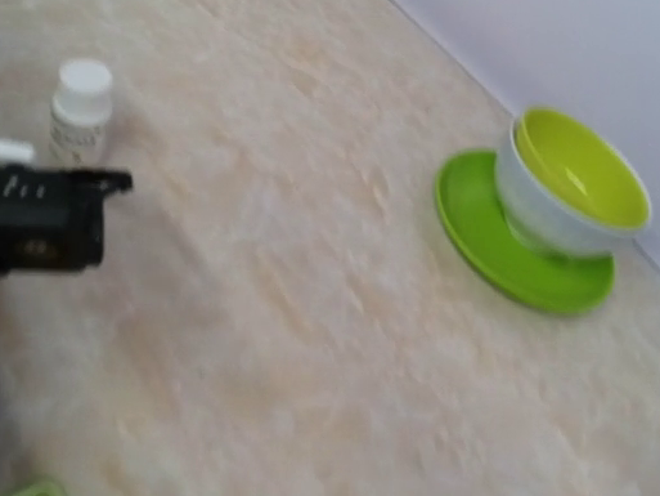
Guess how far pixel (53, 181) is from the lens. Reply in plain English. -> Pixel (53, 181) sits 7.6 inches from the camera.
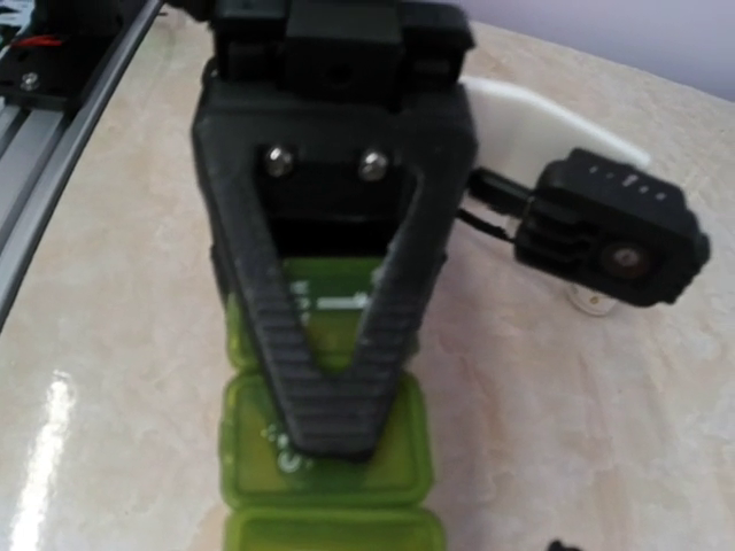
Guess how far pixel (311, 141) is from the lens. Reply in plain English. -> Pixel (311, 141) sits 5.0 inches from the camera.
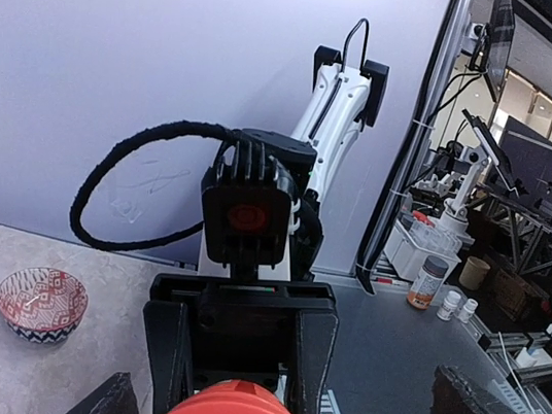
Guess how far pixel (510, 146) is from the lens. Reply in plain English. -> Pixel (510, 146) sits 143.7 inches from the camera.
